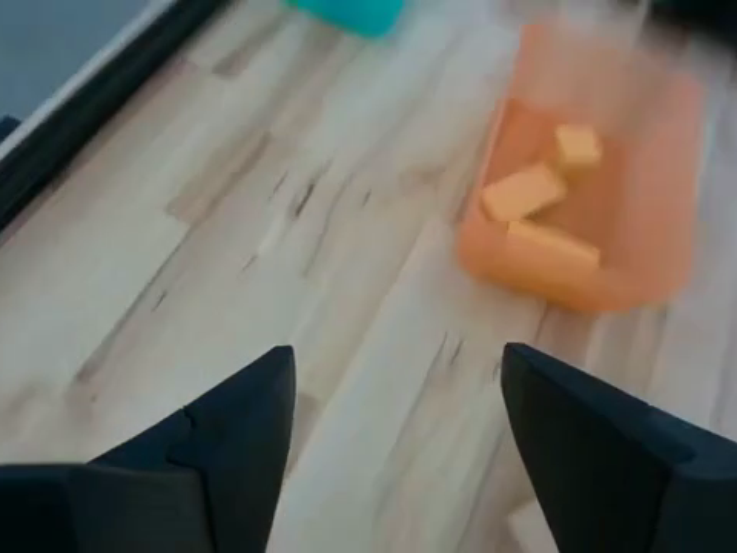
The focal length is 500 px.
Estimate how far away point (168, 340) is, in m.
0.295
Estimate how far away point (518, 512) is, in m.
0.281
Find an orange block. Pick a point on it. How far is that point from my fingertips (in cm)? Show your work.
Where the fingertips would meet: at (398, 368), depth ≈ 11.0 cm
Orange block: at (528, 191), depth ≈ 34.5 cm
Ahead = object depth - fingertip depth = 34.5 - 11.0 = 23.5 cm
Right of the fingertips ≈ 11.3 cm
Down from the fingertips ≈ -8.2 cm
Total distance = √(ahead² + right² + down²) = √(23.5² + 11.3² + (-8.2)²) = 27.3 cm
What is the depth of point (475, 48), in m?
0.417
